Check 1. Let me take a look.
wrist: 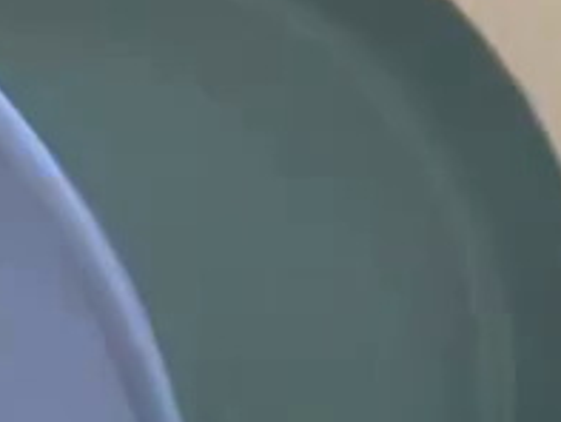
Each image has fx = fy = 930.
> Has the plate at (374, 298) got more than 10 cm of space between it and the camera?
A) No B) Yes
B)
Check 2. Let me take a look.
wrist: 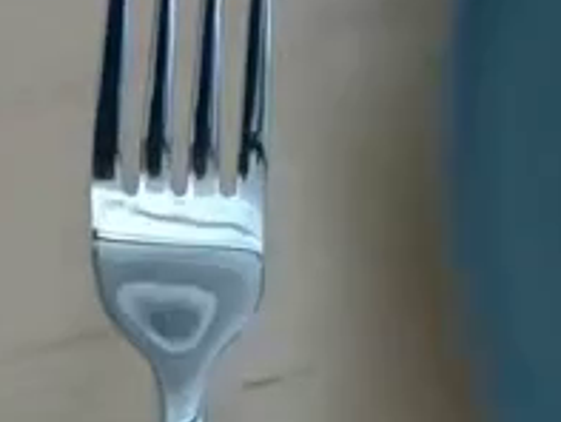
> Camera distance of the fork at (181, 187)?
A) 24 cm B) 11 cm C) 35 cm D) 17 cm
B)
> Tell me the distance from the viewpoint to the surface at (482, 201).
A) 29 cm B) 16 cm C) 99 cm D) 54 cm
B)
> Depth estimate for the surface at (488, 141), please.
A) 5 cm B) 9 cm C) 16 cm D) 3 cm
C)
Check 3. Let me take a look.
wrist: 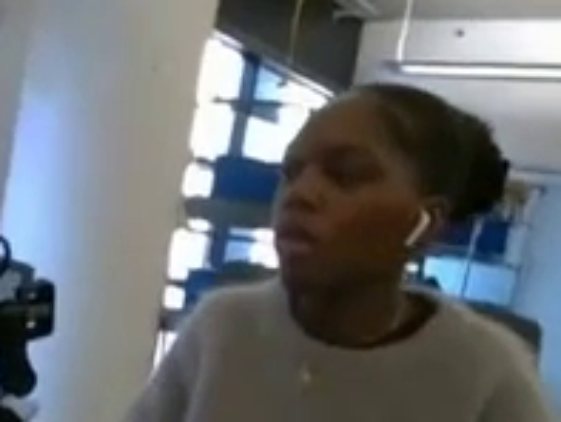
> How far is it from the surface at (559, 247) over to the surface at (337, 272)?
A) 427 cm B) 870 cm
A)
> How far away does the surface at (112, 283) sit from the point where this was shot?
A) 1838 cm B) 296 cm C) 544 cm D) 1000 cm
B)
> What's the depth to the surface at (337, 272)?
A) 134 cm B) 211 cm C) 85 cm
C)
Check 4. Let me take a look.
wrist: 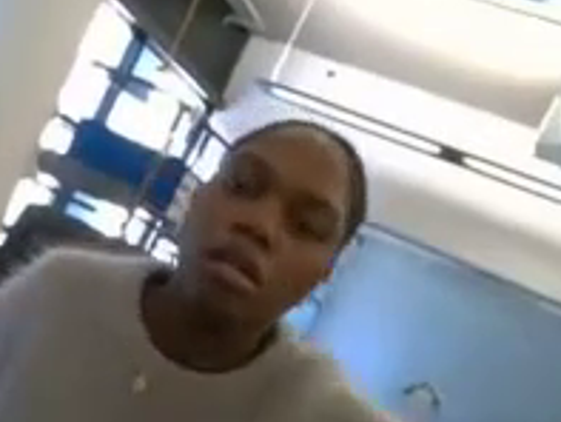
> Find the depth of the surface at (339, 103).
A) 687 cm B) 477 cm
B)
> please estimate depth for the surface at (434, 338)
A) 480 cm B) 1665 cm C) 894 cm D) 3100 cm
A)
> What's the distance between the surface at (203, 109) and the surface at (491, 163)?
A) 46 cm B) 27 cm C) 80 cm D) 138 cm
D)
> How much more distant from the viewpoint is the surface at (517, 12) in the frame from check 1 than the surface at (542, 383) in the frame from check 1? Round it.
4 cm
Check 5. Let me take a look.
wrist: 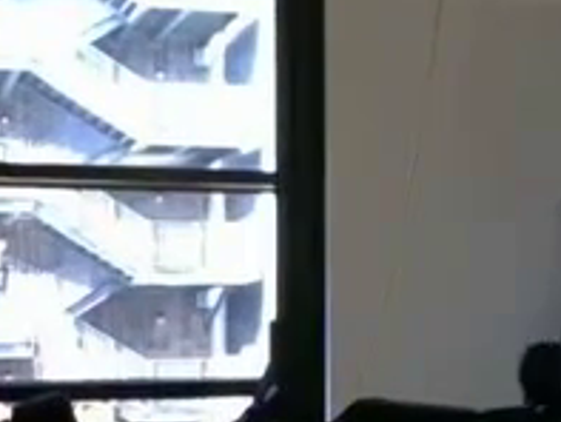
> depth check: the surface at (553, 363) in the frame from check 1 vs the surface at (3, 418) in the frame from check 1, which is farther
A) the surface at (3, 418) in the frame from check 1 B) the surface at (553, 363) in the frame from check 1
B)
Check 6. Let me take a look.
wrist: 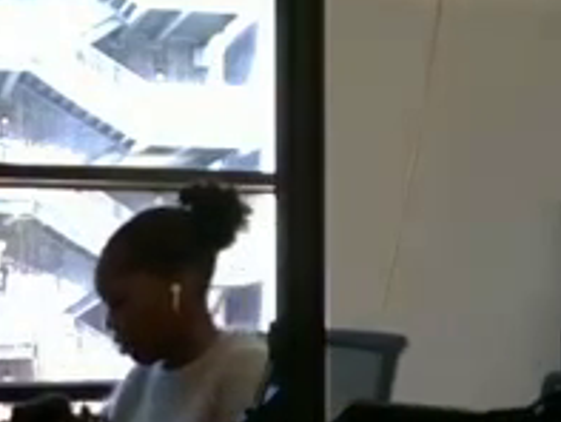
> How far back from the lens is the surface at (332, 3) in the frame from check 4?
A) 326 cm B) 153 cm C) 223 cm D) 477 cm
D)
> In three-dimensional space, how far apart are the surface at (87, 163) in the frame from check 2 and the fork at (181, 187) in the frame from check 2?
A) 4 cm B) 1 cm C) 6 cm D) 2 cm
A)
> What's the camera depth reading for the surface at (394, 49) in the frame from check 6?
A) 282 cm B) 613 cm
A)
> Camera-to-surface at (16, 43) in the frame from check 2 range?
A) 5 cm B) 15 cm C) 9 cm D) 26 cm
B)
